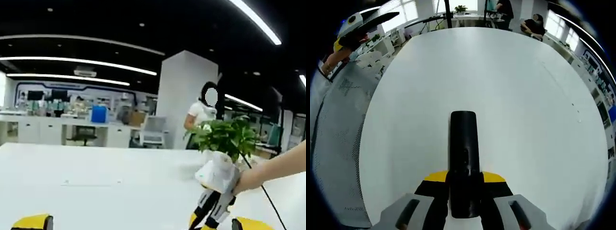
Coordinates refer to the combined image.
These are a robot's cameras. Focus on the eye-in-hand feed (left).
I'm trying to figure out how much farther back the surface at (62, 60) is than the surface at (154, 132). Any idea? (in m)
0.75 meters
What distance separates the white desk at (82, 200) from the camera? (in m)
0.41 meters
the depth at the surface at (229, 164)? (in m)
0.29 meters
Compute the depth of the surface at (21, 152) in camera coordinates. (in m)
0.68 meters
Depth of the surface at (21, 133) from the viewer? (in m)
1.95 meters
